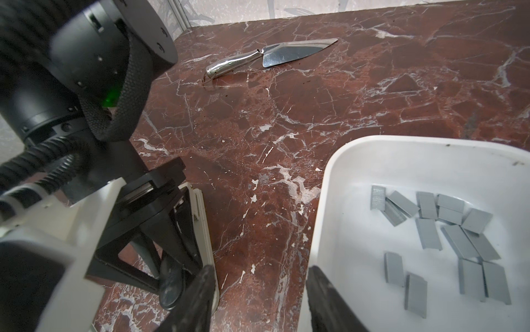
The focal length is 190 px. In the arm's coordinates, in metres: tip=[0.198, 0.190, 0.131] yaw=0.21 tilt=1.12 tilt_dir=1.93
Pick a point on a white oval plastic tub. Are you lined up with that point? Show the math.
White oval plastic tub: at (479, 172)
Going straight down, the gripper lands at: (292, 293)
Offset right in the picture ≈ 0.178 m
Offset up in the picture ≈ 0.076 m
Picture right, in the arm's axes = (cos(yaw), sin(yaw)) = (cos(0.21), sin(0.21)) = (0.978, 0.208)
Picture up, in the arm's axes = (-sin(yaw), cos(yaw)) = (-0.208, 0.978)
Move = offset right * picture right + offset up * picture up = 0.178 * (0.978, 0.208) + 0.076 * (-0.208, 0.978) = (0.158, 0.111) m
Target = tip + move = (0.198, 0.190) + (0.158, 0.111) = (0.356, 0.301) m
Distance to move = sqrt(0.158^2 + 0.111^2) = 0.193 m
Lined up (within 0.02 m)? 0.193 >= 0.02, so no
